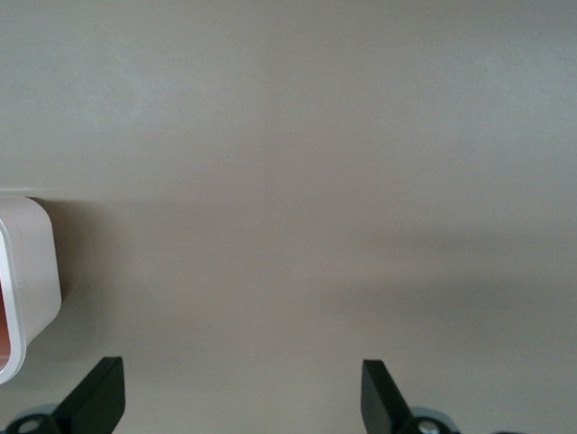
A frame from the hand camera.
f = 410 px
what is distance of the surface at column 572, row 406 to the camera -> about 0.627 meters
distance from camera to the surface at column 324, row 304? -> about 0.597 meters
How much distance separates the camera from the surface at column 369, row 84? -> about 0.540 meters
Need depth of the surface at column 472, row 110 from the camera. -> about 0.547 meters
